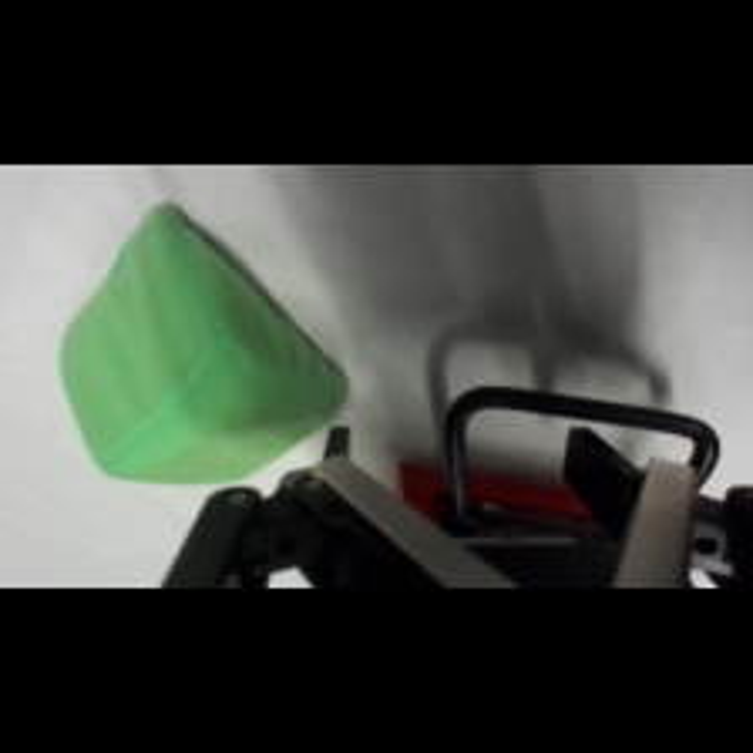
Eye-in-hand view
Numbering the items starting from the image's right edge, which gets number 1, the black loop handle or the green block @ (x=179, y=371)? The black loop handle
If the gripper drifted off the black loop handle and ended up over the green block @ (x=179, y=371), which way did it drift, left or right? Left
